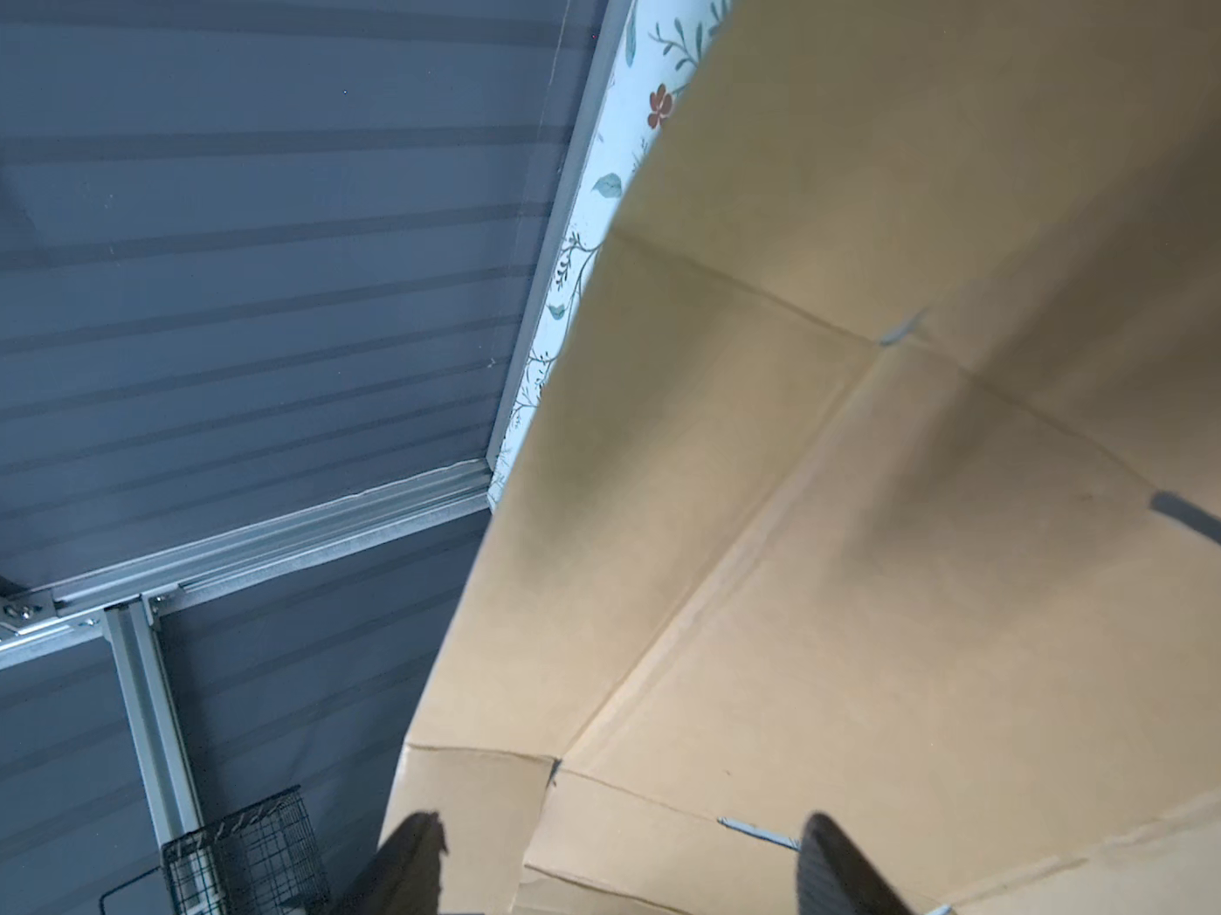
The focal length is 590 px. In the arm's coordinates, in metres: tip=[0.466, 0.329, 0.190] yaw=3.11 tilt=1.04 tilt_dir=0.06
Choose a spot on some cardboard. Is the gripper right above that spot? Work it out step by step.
Cardboard: pixel (838, 586)
Spot straight below the gripper: (938, 642)
Error right in the picture ≈ -0.014 m
Error up in the picture ≈ 0.013 m
Picture right, in the arm's axes = (cos(yaw), sin(yaw)) = (cos(3.11), sin(3.11)) = (-1.000, 0.032)
Picture up, in the arm's axes = (-sin(yaw), cos(yaw)) = (-0.032, -1.000)
Move = error right × picture right + error up × picture up = -0.014 × (-1.000, 0.032) + 0.013 × (-0.032, -1.000) = (0.014, -0.013) m
Goal = tip + move = (0.466, 0.329) + (0.014, -0.013) = (0.480, 0.316) m
Length of the move = √(0.014² + (-0.013)²) = 0.019 m
Lined up (within 0.02 m)? 0.019 < 0.02, so yes
